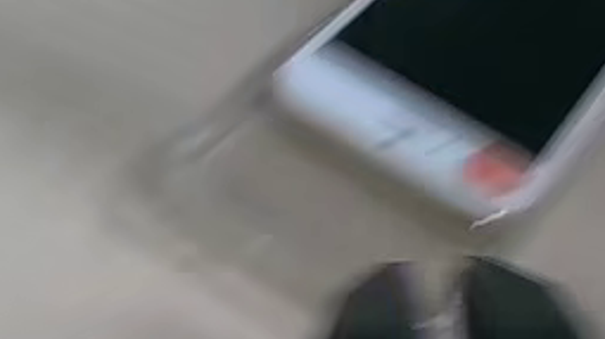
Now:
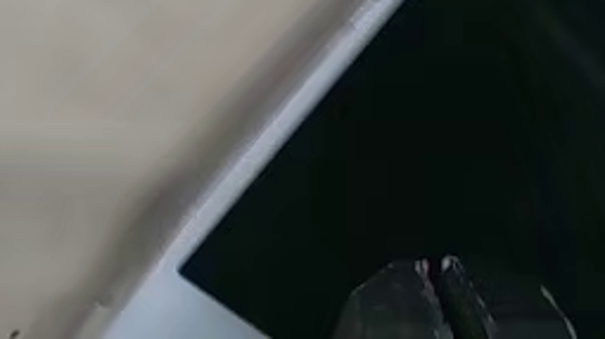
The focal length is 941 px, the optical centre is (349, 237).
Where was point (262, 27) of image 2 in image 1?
[268, 24]
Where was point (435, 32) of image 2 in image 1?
[365, 42]
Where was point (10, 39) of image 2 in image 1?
out of view
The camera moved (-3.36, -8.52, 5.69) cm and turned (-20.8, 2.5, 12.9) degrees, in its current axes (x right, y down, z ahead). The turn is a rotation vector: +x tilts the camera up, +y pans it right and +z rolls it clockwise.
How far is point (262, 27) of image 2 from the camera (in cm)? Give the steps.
Same point in image 1: (268, 24)
Lens distortion: small
With the camera's turn undone = (268, 24) rotated by (20.8, -2.5, -12.9) degrees = (113, -352)
Shift in y = -352 - 27 = -379 px
Pixels from centre = -352 - 237 = -589 px
Depth = (focal length * move down - pixels from centre * move ahead) / shift = (941 * (-8.52) - (-589) * 5.69) / (-379) = (-8017.32 - (-3351.41)) / (-379) = -4665.91 / (-379) = 12.3 cm
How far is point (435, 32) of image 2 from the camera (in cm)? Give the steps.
Same point in image 1: (365, 42)
Lens distortion: small
With the camera's turn undone = (365, 42) rotated by (20.8, -2.5, -12.9) degrees = (229, -353)
Shift in y = -353 - 32 = -385 px
Pixels from centre = -353 - 237 = -590 px
Depth = (focal length * move down - pixels from centre * move ahead) / shift = (941 * (-8.52) - (-590) * 5.69) / (-385) = (-8017.32 - (-3357.1)) / (-385) = -4660.22 / (-385) = 12.1 cm
